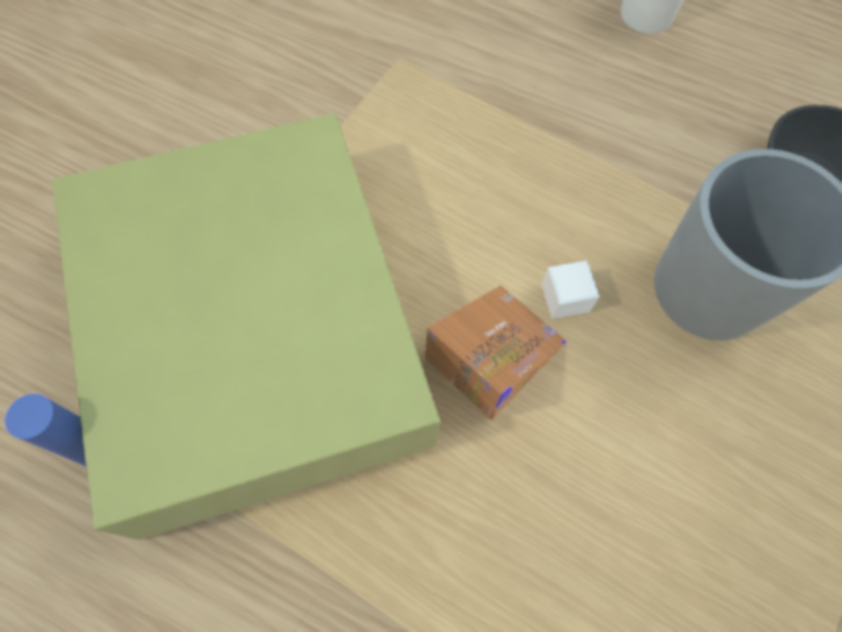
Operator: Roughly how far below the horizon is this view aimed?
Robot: 66°.
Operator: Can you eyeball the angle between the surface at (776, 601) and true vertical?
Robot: 90°.
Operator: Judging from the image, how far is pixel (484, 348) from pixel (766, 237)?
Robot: 21 cm.
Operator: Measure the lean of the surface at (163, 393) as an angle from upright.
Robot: 90°.
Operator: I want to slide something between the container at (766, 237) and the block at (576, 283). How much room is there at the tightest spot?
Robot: 5 cm.
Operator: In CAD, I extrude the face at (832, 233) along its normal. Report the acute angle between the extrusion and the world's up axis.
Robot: 87°.
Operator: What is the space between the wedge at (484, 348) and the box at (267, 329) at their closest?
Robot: 1 cm.
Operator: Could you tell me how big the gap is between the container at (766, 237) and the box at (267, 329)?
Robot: 17 cm.
